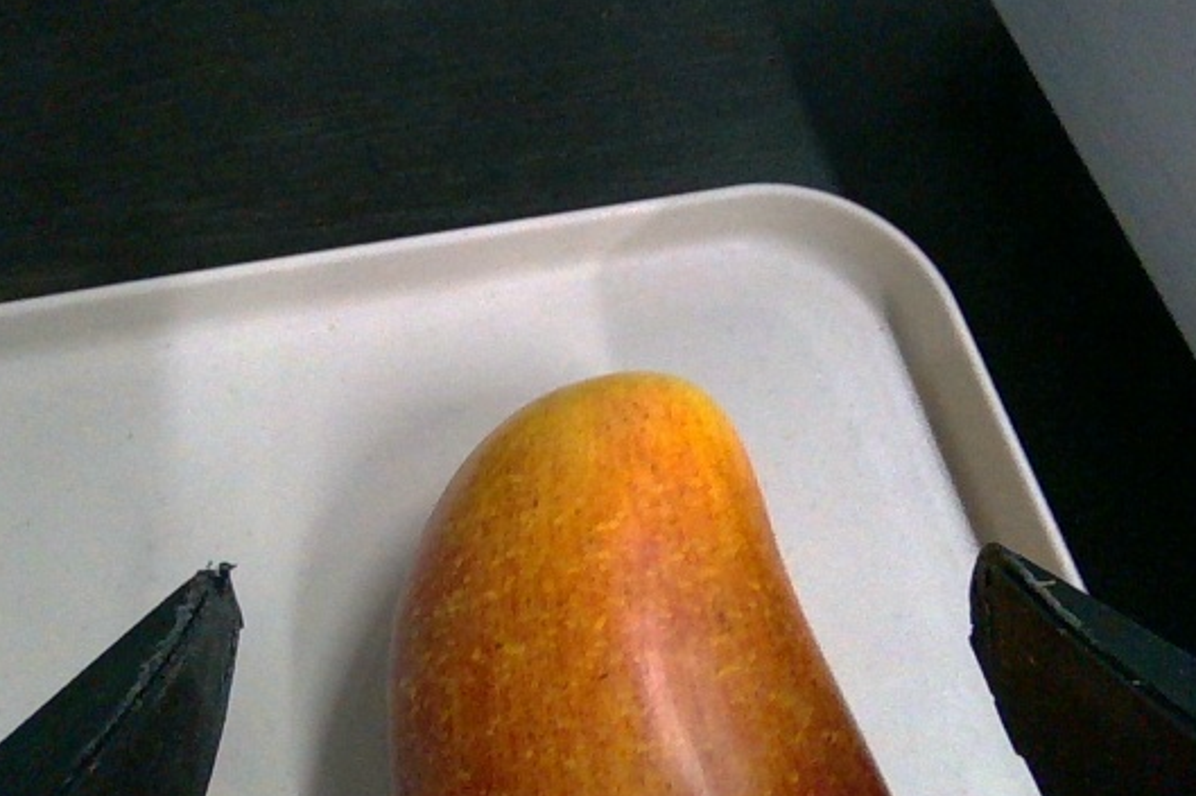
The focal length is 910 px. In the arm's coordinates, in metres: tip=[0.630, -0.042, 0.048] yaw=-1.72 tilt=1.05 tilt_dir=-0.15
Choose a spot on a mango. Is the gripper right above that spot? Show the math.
Mango: pixel (643, 659)
Spot straight below the gripper: (591, 591)
Error right in the picture ~ 0.005 m
Error up in the picture ~ -0.007 m
Picture right, in the arm's axes = (cos(yaw), sin(yaw)) = (cos(-1.72), sin(-1.72)) = (-0.149, -0.989)
Picture up, in the arm's axes = (-sin(yaw), cos(yaw)) = (0.989, -0.149)
Move = error right * picture right + error up * picture up = 0.005 * (-0.149, -0.989) + (-0.007) * (0.989, -0.149) = (-0.008, -0.004) m
Target = tip + move = (0.630, -0.042) + (-0.008, -0.004) = (0.622, -0.046) m
Distance to move = sqrt((-0.008)**2 + (-0.004)**2) = 0.009 m
Lined up (within 0.02 m)? 0.009 < 0.02, so yes
